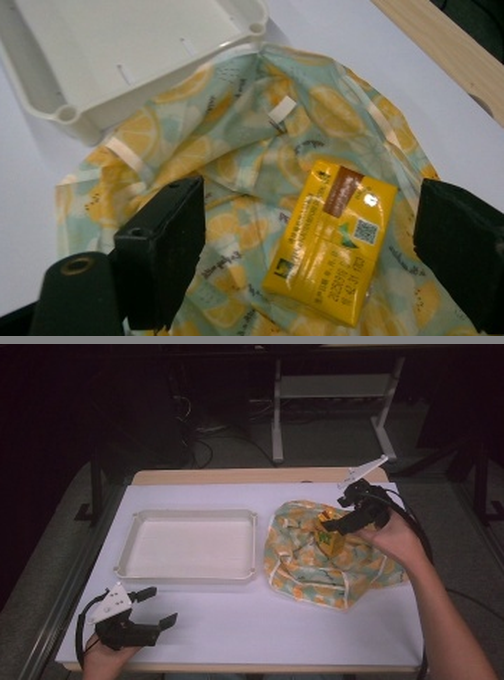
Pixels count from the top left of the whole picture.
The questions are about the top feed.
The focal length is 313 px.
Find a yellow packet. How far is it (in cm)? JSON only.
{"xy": [332, 237], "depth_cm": 13.2}
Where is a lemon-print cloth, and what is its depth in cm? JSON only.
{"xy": [249, 144], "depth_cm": 23.6}
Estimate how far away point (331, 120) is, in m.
0.23
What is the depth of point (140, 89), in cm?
24.1
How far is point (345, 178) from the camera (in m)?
0.14
